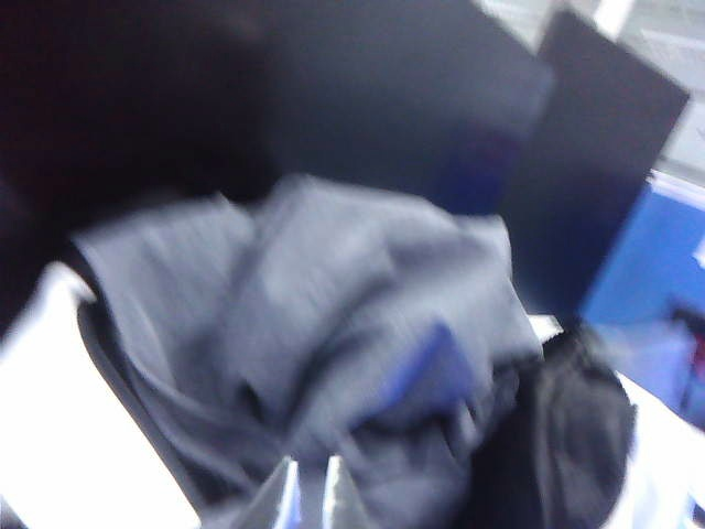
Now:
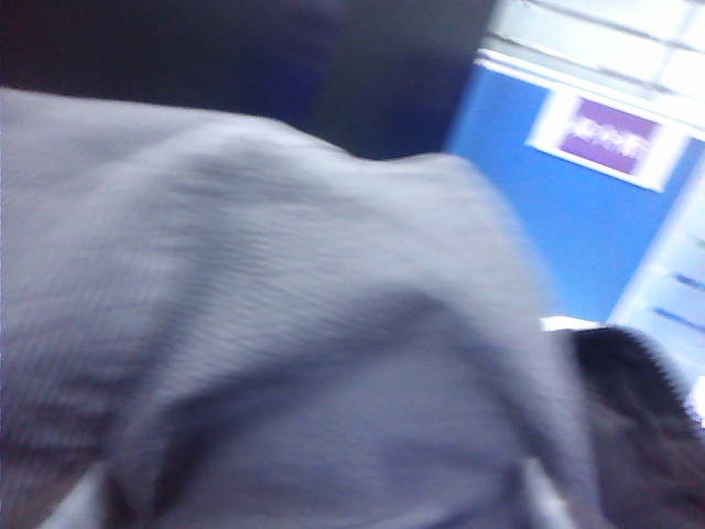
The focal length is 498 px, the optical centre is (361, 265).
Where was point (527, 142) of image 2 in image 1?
[692, 254]
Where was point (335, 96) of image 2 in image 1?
[514, 195]
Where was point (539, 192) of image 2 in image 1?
[701, 301]
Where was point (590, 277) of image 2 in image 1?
out of view
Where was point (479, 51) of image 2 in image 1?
[648, 172]
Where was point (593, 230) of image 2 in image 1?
out of view
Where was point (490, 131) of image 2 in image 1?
[655, 240]
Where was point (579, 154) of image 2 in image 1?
out of view
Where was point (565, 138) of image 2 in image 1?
out of view
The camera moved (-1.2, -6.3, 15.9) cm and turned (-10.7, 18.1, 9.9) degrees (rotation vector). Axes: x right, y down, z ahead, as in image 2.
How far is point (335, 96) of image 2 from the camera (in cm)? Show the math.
In image 1: (514, 195)
Lens distortion: small
Corrected for the turn = (514, 195) rotated by (10.7, -18.1, -9.9) degrees = (333, 89)
Shift in y = 89 − 96 = -7 px, too small to triangulate
Estimated depth ≈ 45.8 cm
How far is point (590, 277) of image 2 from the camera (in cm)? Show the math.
In image 1: out of view, so can't triangulate
Estimated depth ≈ 77.8 cm
